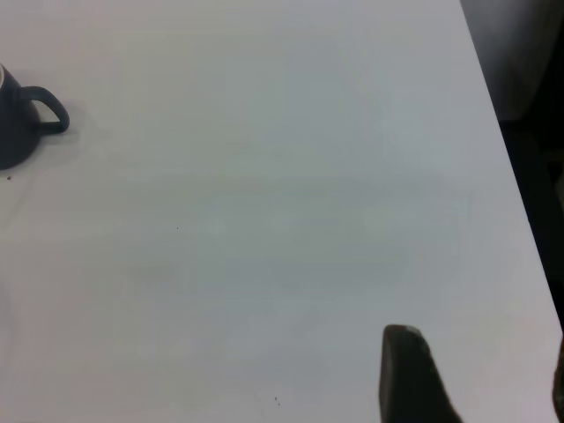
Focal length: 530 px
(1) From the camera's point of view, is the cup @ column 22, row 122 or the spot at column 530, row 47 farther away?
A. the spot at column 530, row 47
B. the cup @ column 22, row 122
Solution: A.
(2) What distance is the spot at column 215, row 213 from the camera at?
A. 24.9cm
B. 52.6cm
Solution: B.
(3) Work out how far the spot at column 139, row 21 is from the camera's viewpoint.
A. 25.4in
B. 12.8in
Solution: A.
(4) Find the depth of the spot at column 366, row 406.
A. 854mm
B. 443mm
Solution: B.
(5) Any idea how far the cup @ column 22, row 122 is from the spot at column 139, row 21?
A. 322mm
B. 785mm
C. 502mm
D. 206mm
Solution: D.
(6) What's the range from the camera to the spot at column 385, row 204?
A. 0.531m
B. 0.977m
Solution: A.
